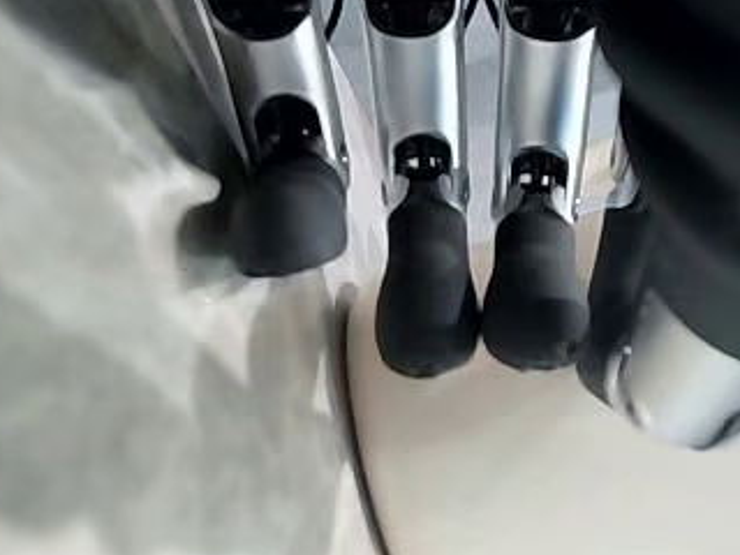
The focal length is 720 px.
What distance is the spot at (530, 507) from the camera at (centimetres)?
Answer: Approximately 13.5 cm.
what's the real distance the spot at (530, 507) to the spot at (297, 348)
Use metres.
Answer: Approximately 0.053 m.
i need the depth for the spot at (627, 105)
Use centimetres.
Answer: Approximately 7.1 cm.
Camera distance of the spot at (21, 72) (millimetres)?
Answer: Approximately 73 mm.
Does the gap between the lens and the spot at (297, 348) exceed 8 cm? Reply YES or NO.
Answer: YES.
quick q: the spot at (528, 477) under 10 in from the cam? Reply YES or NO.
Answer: YES.
